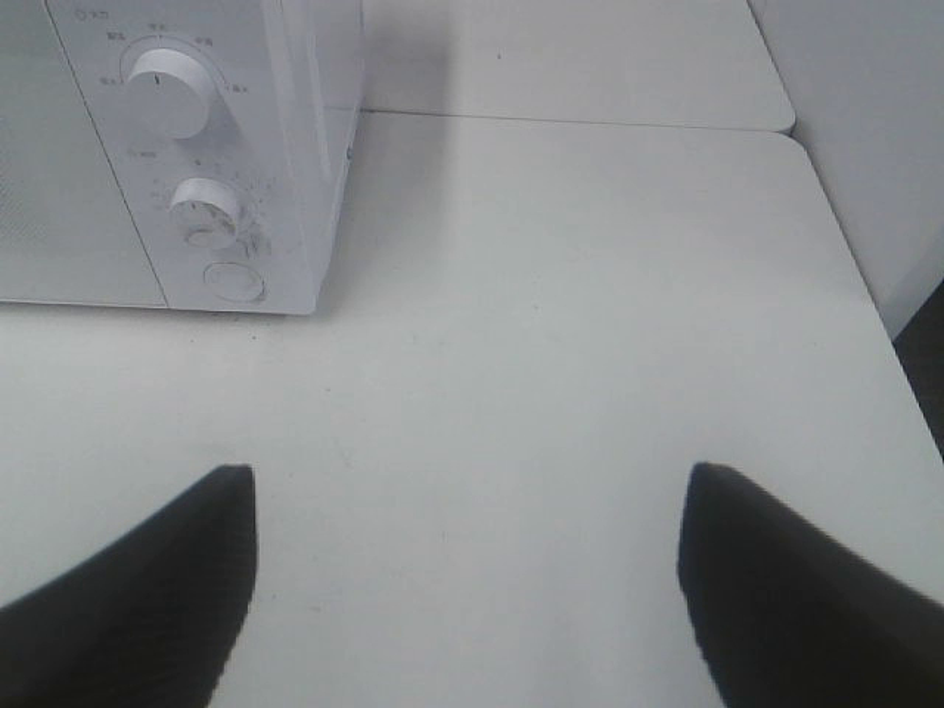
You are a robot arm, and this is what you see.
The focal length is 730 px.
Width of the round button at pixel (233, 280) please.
35 millimeters.
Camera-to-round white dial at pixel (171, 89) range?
327 millimeters.
